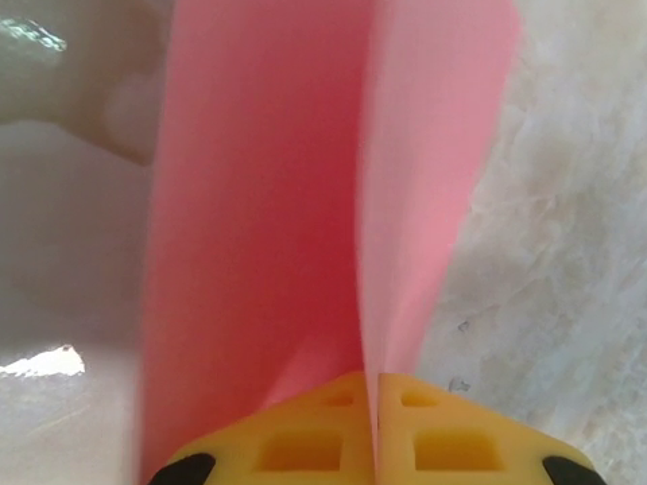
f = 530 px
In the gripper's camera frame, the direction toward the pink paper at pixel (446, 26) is up.
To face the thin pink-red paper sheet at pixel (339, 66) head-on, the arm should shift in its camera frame up.
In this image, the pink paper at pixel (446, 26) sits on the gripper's right.
